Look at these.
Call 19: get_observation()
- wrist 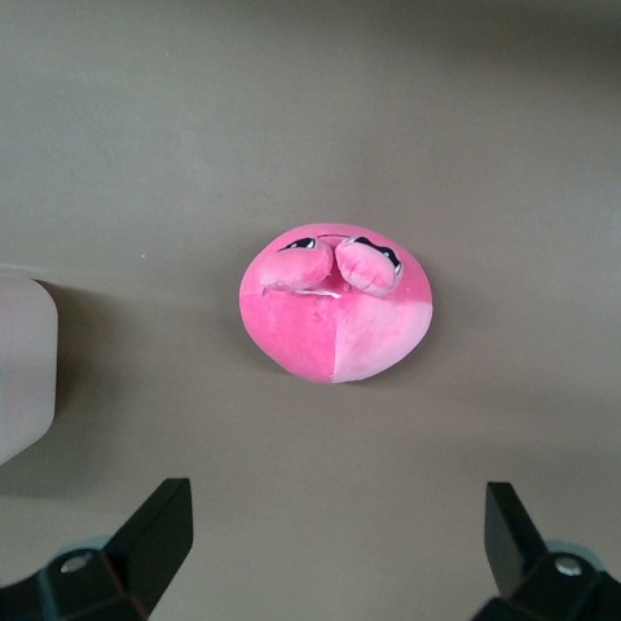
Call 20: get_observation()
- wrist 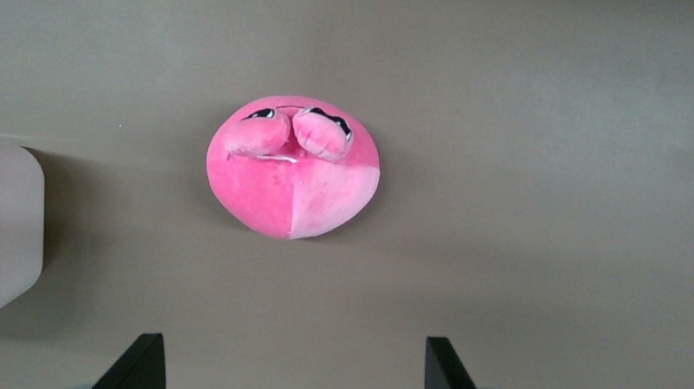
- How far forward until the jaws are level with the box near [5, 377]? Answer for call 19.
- 28.9 centimetres
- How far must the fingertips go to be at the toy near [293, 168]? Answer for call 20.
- 26.9 centimetres
